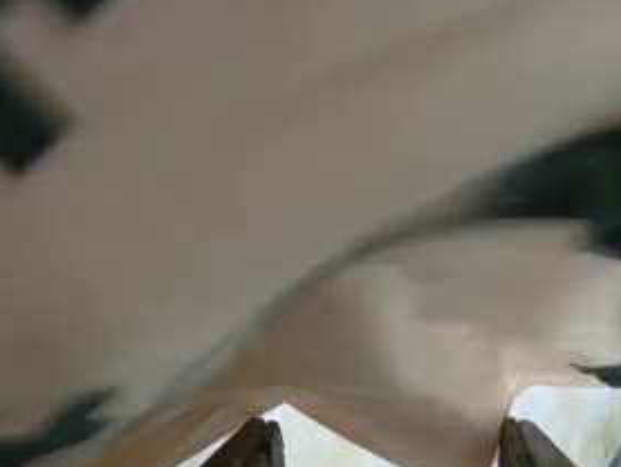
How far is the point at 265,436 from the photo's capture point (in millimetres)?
132

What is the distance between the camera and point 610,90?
0.081 metres

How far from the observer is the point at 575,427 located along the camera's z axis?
0.406 m

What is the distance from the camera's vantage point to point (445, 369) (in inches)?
4.81

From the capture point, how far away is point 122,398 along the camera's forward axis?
90 mm
